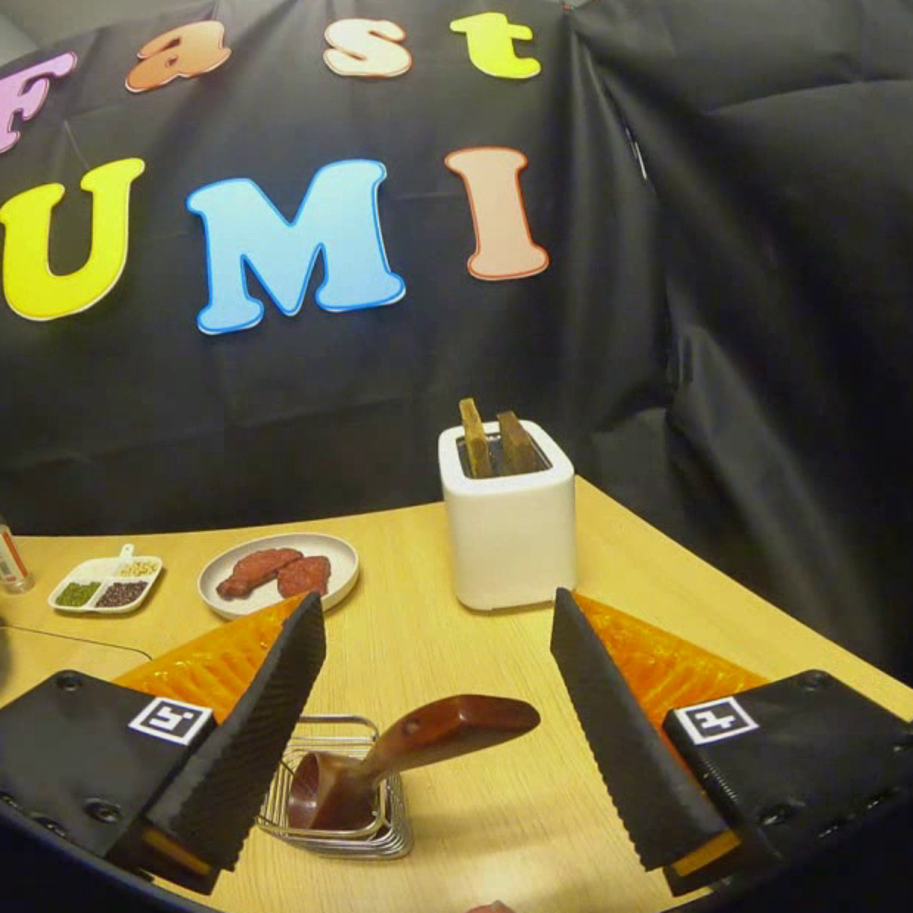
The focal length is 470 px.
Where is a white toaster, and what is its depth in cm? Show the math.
Position in the image: (508, 528)
Opposite edges: (448, 509), (574, 495)
Span in pixels = sqrt((574 - 448)**2 + (509 - 495)**2) = 127 px
Physical span ~ 11.4 cm
Depth = focal length * physical span / span in pixels = 470 * 11.4 / 127 = 42.2 cm
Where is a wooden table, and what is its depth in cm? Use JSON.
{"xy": [437, 629], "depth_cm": 42.1}
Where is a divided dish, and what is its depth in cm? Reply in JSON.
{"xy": [106, 584], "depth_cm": 49.1}
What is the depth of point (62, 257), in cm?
65.2
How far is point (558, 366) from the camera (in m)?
0.96
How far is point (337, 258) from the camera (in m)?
0.81
